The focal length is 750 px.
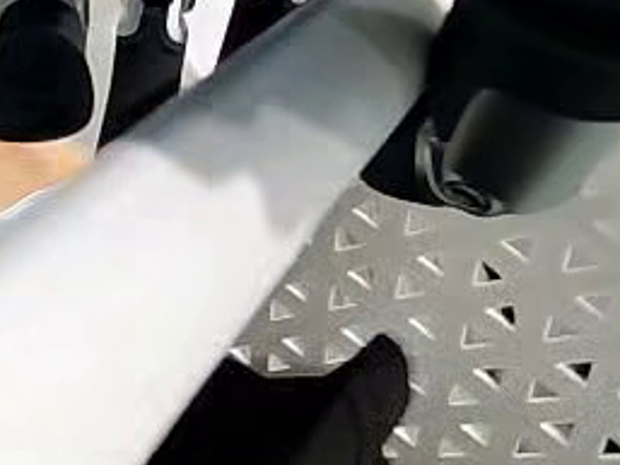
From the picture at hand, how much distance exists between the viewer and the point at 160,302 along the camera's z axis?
0.233ft

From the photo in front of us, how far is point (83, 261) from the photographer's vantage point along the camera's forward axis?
6.6cm

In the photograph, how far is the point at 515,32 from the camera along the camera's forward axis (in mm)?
87

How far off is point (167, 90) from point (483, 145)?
59mm

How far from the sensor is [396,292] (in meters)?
0.205

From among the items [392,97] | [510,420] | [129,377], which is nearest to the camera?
[129,377]

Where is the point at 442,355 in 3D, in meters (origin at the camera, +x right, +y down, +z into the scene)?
(0.032, 0.031, 0.211)

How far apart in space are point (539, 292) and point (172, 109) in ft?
0.434

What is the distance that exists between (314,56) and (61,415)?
5.7 centimetres

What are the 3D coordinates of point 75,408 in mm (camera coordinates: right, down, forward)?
(-20, 15, 62)

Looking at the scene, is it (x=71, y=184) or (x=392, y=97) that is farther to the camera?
(x=392, y=97)

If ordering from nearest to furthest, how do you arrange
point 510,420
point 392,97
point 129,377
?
point 129,377, point 392,97, point 510,420

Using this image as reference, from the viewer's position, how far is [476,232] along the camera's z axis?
190mm

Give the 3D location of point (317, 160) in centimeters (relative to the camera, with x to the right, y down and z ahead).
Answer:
(0.1, -0.9, 9.4)

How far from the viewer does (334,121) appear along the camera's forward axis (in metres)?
0.098

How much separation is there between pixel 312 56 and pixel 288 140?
0.014 meters

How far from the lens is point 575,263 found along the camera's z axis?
187 millimetres

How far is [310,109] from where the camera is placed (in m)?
0.094

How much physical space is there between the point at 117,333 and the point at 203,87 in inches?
1.34

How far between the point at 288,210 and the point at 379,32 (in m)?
0.035

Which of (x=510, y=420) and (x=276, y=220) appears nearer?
(x=276, y=220)

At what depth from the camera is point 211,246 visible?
0.077 metres
